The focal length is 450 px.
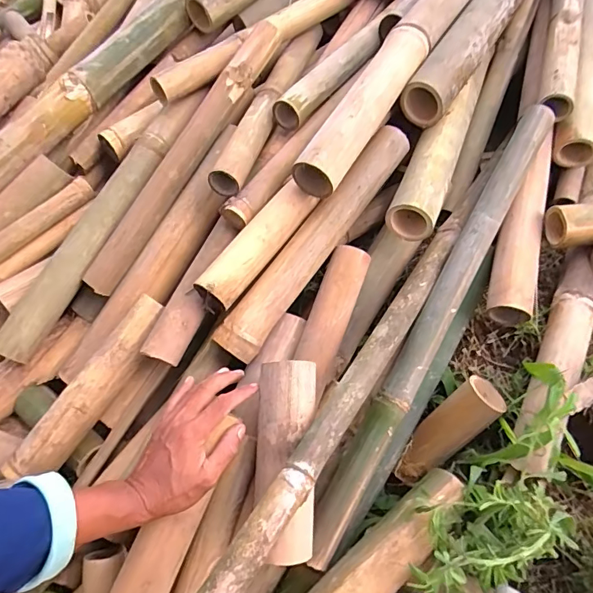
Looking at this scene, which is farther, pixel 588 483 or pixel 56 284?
pixel 56 284

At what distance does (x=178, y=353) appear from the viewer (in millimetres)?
610

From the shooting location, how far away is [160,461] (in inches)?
18.22

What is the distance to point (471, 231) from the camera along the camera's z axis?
0.62 meters

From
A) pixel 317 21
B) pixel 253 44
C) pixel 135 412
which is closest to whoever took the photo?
pixel 135 412

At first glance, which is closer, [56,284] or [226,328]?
[226,328]

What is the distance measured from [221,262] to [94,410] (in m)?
0.27

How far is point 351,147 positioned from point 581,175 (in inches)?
15.71

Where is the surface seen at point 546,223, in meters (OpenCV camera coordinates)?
(0.355, -0.103, 0.635)

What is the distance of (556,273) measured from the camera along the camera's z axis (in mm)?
699

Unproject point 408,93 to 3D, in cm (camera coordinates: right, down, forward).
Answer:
(16.6, -30.2, 66.6)

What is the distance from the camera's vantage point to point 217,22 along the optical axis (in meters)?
0.86

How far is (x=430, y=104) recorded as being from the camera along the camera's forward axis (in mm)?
680

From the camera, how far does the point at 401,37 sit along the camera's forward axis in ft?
2.17

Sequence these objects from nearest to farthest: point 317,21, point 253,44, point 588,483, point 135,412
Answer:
point 588,483 → point 135,412 → point 253,44 → point 317,21

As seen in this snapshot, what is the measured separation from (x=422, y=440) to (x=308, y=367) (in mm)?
216

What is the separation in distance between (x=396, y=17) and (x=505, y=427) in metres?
0.64

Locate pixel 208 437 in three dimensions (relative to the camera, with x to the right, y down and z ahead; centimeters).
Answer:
(-9.6, 15.4, 49.0)

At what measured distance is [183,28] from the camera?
0.87m

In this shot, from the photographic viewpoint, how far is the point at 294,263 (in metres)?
0.61

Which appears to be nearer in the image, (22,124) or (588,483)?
(588,483)

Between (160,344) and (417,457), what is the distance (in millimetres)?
382

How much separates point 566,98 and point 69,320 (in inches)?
33.89
